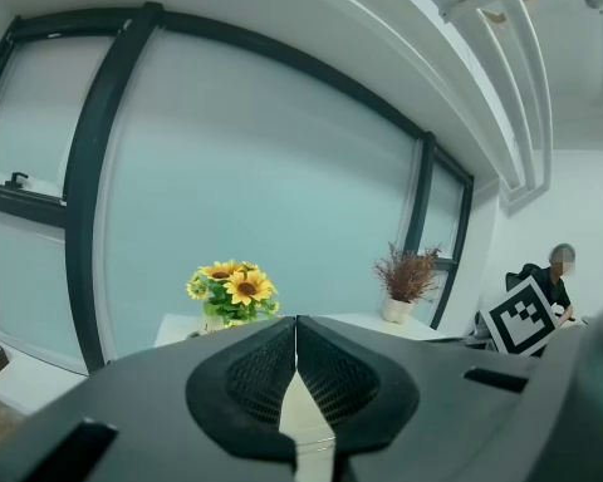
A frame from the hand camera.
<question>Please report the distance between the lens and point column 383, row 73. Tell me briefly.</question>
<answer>The z-distance from the camera to point column 383, row 73 is 0.631 metres.</answer>
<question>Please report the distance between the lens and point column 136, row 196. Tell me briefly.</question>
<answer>The z-distance from the camera to point column 136, row 196 is 0.552 metres.</answer>
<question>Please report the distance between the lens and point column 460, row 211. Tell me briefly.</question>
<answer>The z-distance from the camera to point column 460, row 211 is 1.490 metres.</answer>
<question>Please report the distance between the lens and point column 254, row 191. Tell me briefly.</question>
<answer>The z-distance from the camera to point column 254, row 191 is 0.737 metres.</answer>
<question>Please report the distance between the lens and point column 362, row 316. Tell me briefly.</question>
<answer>The z-distance from the camera to point column 362, row 316 is 0.624 metres.</answer>
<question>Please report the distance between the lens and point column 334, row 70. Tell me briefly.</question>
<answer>The z-distance from the camera to point column 334, row 70 is 0.689 metres.</answer>
